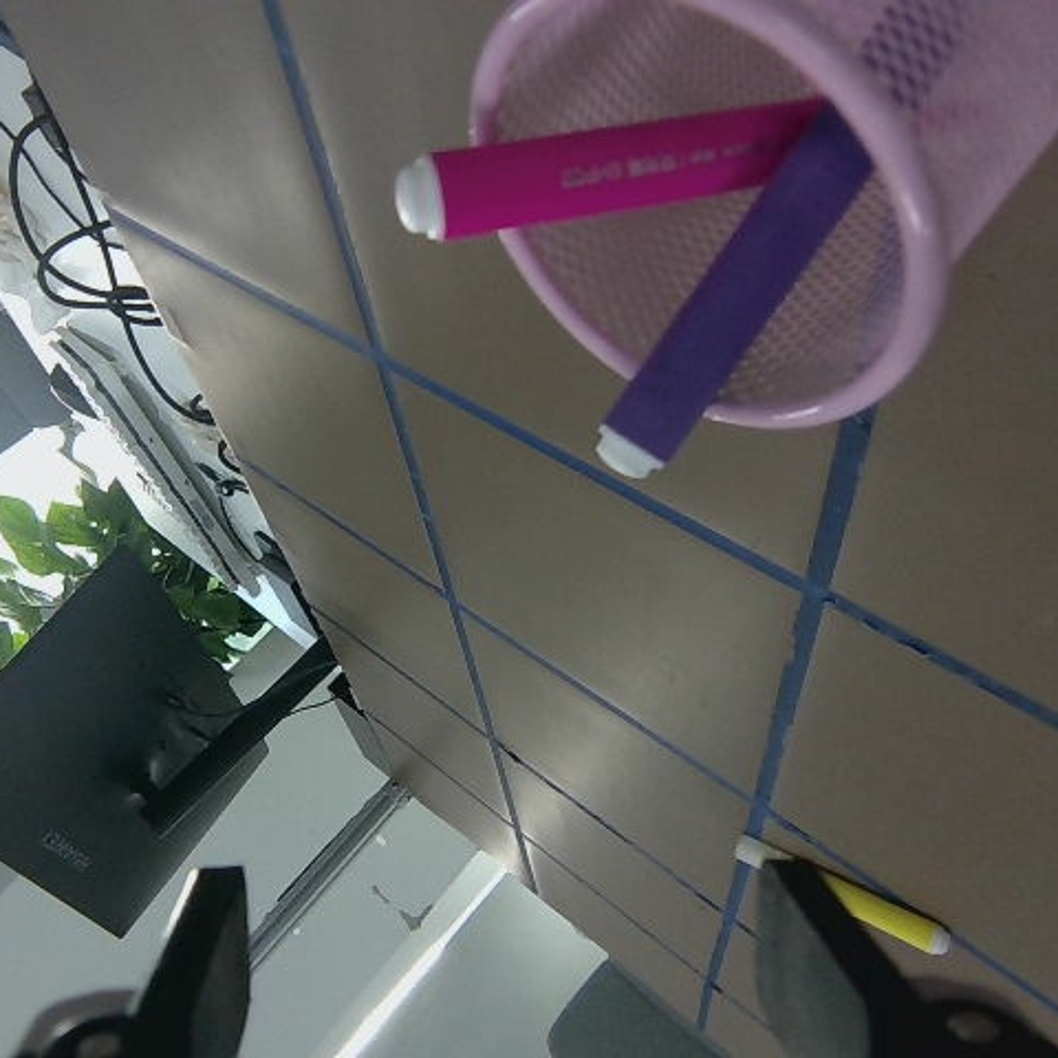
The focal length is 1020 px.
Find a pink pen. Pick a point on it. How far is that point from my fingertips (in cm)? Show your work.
Where the fingertips would meet: at (497, 899), depth ≈ 16.0 cm
Pink pen: at (468, 192), depth ≈ 18.4 cm
Forward = object depth − fingertip depth = 18.4 − 16.0 = 2.4 cm
Right of the fingertips ≈ -0.3 cm
Down from the fingertips ≈ -11.9 cm
Straight-line distance = √(forward² + right² + down²) = √(2.4² + (-0.3)² + (-11.9)²) = 12.1 cm
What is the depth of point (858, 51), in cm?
14.8
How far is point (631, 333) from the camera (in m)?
0.21
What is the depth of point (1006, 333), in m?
0.26
